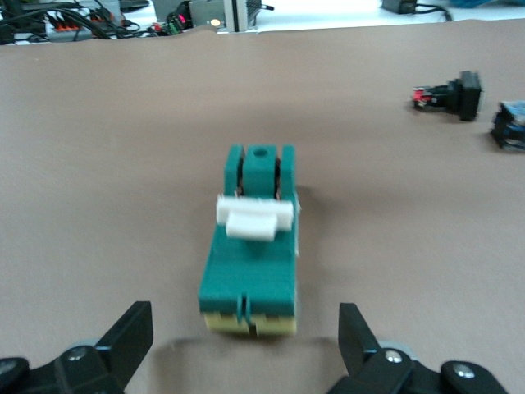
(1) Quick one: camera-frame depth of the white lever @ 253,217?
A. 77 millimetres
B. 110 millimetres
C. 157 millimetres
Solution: C
